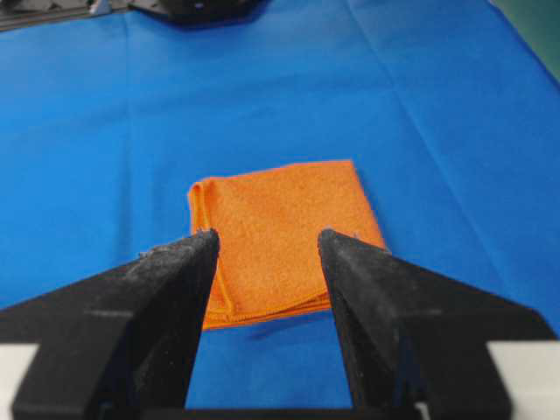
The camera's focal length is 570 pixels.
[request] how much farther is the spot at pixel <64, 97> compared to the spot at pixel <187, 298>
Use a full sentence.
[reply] The depth of the spot at pixel <64, 97> minus the depth of the spot at pixel <187, 298> comes out to 20.3 inches.
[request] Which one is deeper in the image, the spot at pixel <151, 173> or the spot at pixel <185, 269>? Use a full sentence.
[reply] Of the spot at pixel <185, 269> and the spot at pixel <151, 173>, the one farther from the camera is the spot at pixel <151, 173>.
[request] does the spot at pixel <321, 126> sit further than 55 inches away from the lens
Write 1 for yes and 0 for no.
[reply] 0
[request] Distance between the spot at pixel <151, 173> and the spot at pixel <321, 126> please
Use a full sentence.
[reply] The distance separating the spot at pixel <151, 173> and the spot at pixel <321, 126> is roughly 6.8 inches.
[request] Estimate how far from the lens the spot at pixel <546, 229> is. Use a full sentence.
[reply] Relative to the camera, the spot at pixel <546, 229> sits at a depth of 17.7 inches.
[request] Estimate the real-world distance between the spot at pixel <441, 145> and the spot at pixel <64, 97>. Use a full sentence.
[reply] The actual distance between the spot at pixel <441, 145> and the spot at pixel <64, 97> is close to 16.3 inches.
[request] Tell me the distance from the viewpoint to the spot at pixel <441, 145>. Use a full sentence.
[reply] The z-distance from the camera to the spot at pixel <441, 145> is 20.9 inches.
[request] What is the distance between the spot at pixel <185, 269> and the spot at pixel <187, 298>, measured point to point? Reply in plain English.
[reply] Straight-line distance, the spot at pixel <185, 269> to the spot at pixel <187, 298>: 0.3 inches.
